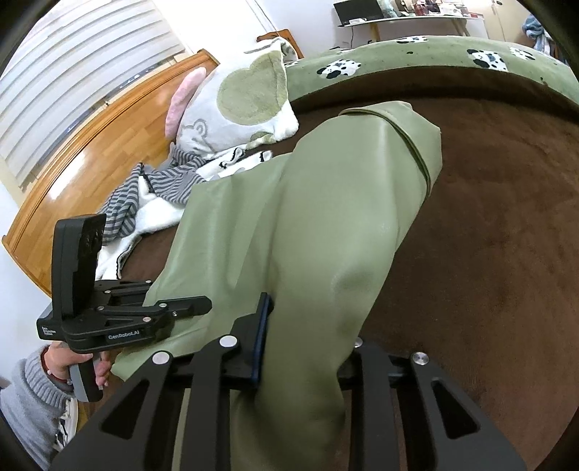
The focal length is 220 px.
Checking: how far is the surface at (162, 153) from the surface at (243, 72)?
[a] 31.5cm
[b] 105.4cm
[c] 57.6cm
c
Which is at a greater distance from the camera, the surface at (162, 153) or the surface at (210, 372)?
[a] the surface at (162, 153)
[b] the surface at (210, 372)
a
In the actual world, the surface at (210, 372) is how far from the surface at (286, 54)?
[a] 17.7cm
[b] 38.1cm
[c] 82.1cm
c
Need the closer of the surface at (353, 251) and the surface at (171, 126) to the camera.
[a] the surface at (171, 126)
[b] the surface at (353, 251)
b
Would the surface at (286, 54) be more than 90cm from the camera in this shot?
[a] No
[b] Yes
a
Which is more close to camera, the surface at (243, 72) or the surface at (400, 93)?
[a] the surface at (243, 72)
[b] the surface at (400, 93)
b
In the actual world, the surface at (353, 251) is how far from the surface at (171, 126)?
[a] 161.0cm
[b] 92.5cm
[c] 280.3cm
b
